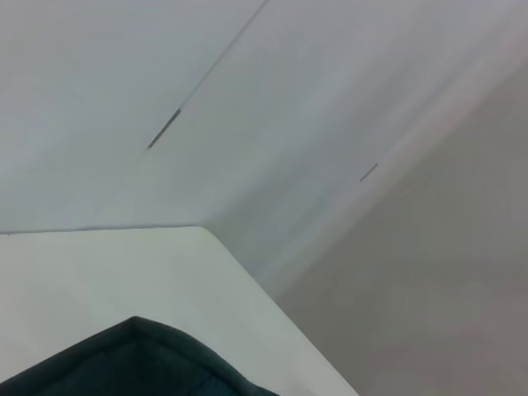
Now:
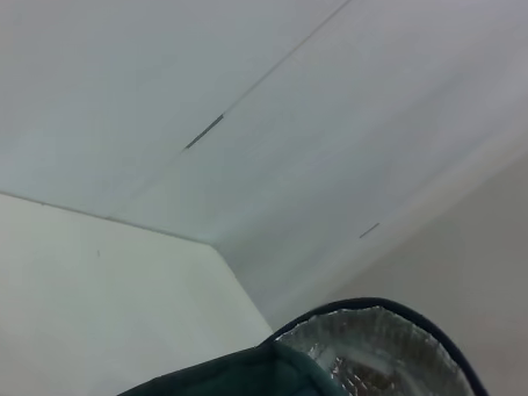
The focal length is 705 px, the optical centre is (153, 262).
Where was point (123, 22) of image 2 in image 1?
[46, 51]
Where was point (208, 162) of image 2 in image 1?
[174, 154]
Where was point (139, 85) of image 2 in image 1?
[81, 103]
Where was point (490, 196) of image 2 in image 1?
[488, 119]
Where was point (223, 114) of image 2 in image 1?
[179, 109]
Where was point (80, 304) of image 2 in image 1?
[56, 331]
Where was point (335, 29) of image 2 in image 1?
[283, 6]
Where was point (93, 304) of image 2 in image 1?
[71, 327]
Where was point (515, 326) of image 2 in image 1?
[527, 249]
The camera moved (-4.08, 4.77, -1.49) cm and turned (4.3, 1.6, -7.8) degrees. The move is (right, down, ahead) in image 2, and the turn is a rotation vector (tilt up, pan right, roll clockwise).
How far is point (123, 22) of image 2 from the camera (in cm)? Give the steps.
Match in image 1: (46, 51)
Lens distortion: small
With the camera's turn undone = (46, 51) rotated by (-4.3, -1.6, 7.8) degrees = (54, 93)
Disparity in y = 93 - 22 = 71 px
Pixels from centre = 93 - 262 = -169 px
Depth = (focal length * move down - pixels from centre * move ahead) / disparity = (705 * 4.77 - (-169) * (-1.49)) / 71 = (3362.85 - 251.81) / 71 = 3111.04 / 71 = 43.8 cm
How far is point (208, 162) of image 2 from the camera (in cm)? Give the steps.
Match in image 1: (174, 154)
Lens distortion: small
With the camera's turn undone = (174, 154) rotated by (-4.3, -1.6, 7.8) degrees = (165, 210)
Disparity in y = 210 - 162 = 48 px
Pixels from centre = 210 - 262 = -52 px
Depth = (focal length * move down - pixels from centre * move ahead) / disparity = (705 * 4.77 - (-52) * (-1.49)) / 48 = (3362.85 - 77.48) / 48 = 3285.37 / 48 = 68.4 cm
